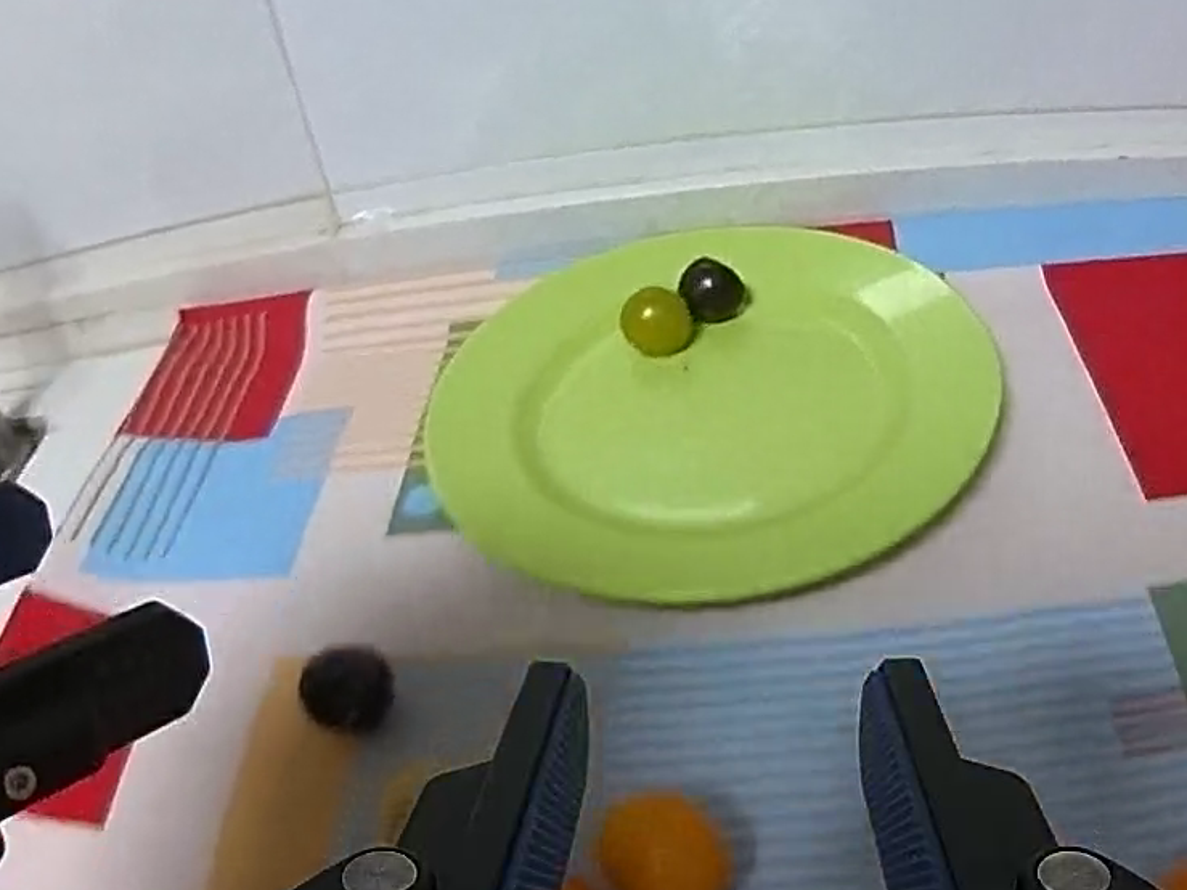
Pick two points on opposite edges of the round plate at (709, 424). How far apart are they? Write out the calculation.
Real span ≈ 22.0 cm
Edge pixels: (421, 465), (1004, 368)
Apparent span = sqrt((1004 - 421)^2 + (465 - 368)^2) = 591 px
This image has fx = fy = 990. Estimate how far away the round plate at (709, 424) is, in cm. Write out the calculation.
Distance = focal length * real span / apparent span = 990 * 22.0 / 591 = 36.9 cm
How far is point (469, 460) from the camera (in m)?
0.359
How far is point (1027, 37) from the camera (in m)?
0.415
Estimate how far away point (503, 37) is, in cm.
41.6
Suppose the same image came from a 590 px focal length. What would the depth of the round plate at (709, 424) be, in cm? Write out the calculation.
Distance = focal length * real span / apparent span = 590 * 22.0 / 591 = 22.0 cm
